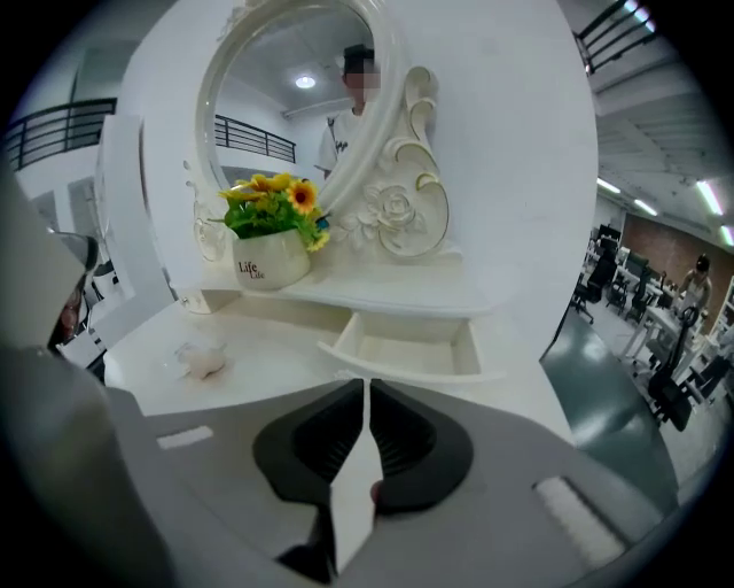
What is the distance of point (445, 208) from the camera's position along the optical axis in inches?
9.40

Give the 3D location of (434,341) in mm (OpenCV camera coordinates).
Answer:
(94, 67, 227)

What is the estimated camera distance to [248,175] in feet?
1.028

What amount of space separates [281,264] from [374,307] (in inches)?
5.75

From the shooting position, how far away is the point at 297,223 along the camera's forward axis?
8.68 inches

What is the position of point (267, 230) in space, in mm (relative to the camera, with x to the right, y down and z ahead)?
(-138, -87, 214)

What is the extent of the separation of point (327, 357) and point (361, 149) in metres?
0.319

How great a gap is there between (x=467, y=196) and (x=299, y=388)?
0.376 m

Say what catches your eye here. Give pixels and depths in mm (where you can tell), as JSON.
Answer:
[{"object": "small crumpled pale wrapper", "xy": [205, 363]}, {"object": "small white wooden drawer", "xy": [406, 348], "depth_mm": 230}]

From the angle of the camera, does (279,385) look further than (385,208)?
No

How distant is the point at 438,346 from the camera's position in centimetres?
22.4

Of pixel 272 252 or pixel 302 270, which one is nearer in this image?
pixel 272 252

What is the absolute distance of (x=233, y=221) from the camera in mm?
186

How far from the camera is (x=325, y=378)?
215mm

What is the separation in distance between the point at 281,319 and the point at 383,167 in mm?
329

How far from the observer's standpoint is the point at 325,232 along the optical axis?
0.235 m

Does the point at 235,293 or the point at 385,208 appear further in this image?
the point at 235,293

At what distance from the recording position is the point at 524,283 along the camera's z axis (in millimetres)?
277
